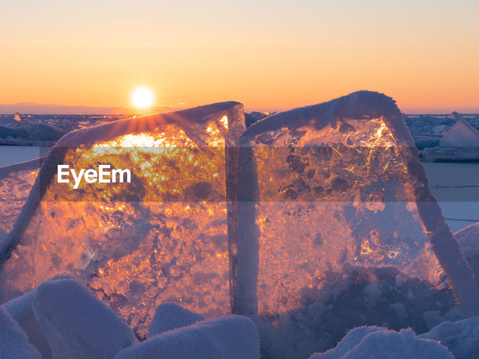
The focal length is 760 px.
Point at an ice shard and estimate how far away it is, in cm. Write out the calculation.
Pixel: (340, 228)
Endpoints: (311, 106), (362, 324)
Span in the image = √((362 - 311)² + (324 - 106)²) = 224 px
True span ≈ 70.0 cm
Depth = focal length × true span / span in the image = 760 × 70.0 / 224 = 237.5 cm
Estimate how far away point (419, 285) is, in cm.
235.1
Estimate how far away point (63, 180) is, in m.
2.570
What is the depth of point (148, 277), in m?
2.480
